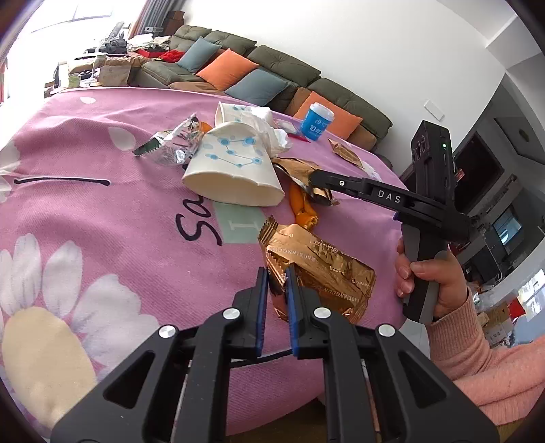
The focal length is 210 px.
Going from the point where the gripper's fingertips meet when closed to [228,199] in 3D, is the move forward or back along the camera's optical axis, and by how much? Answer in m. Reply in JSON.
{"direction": "forward", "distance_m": 0.047}

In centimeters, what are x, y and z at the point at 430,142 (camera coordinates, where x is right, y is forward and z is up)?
(15.6, 15.8, 7.8)

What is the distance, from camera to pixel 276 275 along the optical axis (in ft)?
0.40

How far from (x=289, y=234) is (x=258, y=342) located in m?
0.08

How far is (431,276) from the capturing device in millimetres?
155

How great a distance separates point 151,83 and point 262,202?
79.32 inches

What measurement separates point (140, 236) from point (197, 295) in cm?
5.2

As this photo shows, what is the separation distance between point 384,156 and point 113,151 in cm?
180.3

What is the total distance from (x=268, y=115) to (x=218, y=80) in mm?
1610

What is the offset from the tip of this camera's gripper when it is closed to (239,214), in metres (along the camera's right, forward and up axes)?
(-0.030, 0.049, 0.040)

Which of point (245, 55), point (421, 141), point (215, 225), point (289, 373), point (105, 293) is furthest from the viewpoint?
point (245, 55)

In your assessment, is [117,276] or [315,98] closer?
[117,276]

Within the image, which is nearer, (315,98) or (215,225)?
(215,225)

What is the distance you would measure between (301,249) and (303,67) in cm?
177.0

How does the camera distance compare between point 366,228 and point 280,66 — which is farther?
point 280,66

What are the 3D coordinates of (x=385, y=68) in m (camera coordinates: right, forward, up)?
(0.879, 1.163, 1.205)

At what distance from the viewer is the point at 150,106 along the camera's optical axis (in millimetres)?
206

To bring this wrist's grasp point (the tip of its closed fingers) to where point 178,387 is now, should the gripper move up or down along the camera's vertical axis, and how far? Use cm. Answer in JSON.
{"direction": "down", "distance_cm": 2.2}

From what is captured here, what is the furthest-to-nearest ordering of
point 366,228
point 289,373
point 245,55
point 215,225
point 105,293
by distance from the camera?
point 245,55, point 366,228, point 215,225, point 289,373, point 105,293

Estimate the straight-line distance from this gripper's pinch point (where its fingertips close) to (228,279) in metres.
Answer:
0.03

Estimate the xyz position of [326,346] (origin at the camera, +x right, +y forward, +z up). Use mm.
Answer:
(18, 63, -45)

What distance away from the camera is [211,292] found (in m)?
0.12

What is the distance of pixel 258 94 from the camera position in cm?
134.3

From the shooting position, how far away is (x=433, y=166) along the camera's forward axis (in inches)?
6.19

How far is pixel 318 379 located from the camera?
114 mm

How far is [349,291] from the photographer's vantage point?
0.12m

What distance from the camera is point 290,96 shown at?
4.577 ft
